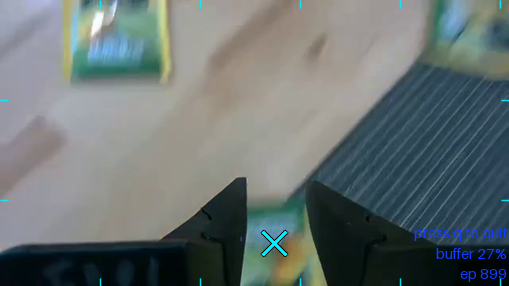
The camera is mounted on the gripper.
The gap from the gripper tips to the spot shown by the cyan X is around 6.9 cm.
